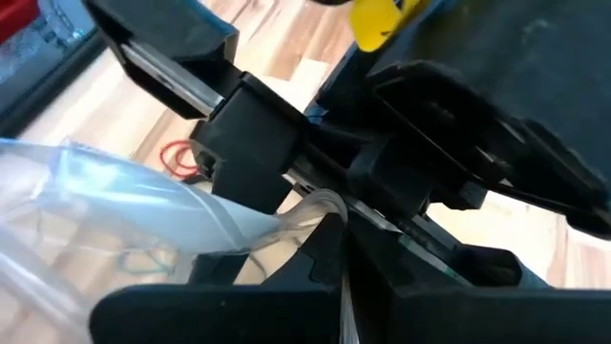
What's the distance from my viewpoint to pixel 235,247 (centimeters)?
8.4 centimeters or so.

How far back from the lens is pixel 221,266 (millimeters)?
Its depth is about 84 millimeters.

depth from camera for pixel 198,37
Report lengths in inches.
Depth: 2.9 inches.

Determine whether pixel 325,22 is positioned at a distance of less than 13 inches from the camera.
No

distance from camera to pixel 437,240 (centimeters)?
It's 10.4 centimeters away.

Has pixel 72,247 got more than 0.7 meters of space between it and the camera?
No

